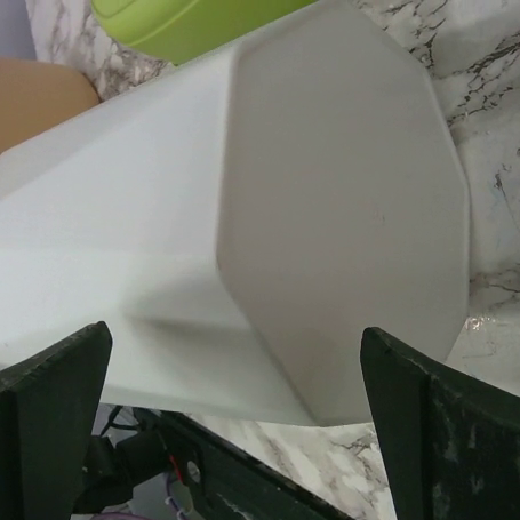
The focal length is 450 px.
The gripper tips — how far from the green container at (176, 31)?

0.235m

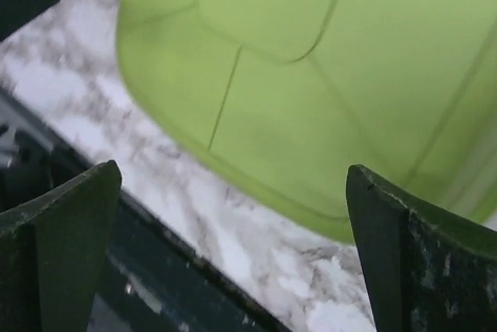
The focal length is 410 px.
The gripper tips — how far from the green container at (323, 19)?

0.084m

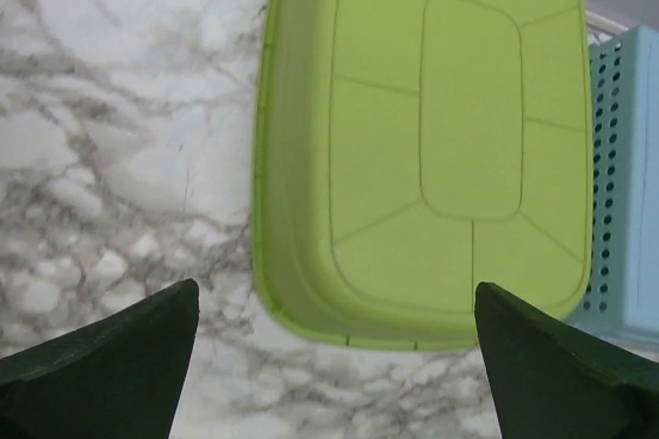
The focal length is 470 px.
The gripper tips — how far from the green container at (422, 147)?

0.189m

